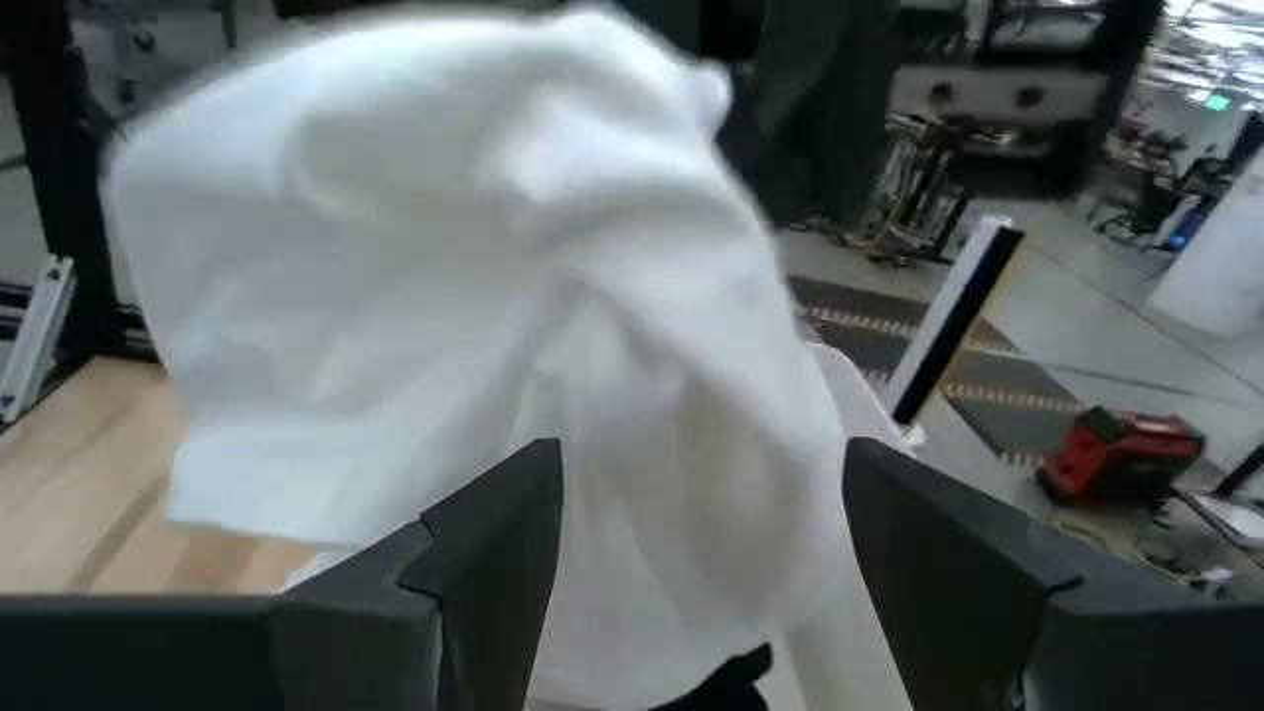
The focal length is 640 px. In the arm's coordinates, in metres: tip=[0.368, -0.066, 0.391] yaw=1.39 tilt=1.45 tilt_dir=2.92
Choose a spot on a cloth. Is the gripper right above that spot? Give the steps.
Cloth: pixel (474, 297)
Where the gripper would land: below the image
Error right in the image ≈ -0.047 m
Error up in the image ≈ 0.029 m
Image right, in the arm's axes = (cos(yaw), sin(yaw)) = (cos(1.39), sin(1.39)) = (0.180, 0.984)
Image up, in the arm's axes = (-sin(yaw), cos(yaw)) = (-0.984, 0.180)
Move = error right × image right + error up × image up = -0.047 × (0.180, 0.984) + 0.029 × (-0.984, 0.180) = (-0.037, -0.041) m
Target = tip + move = (0.368, -0.066) + (-0.037, -0.041) = (0.331, -0.107) m
Distance to move = √((-0.037)² + (-0.041)²) = 0.055 m
Lined up (within 0.02 m)? 0.055 ≥ 0.02, so no
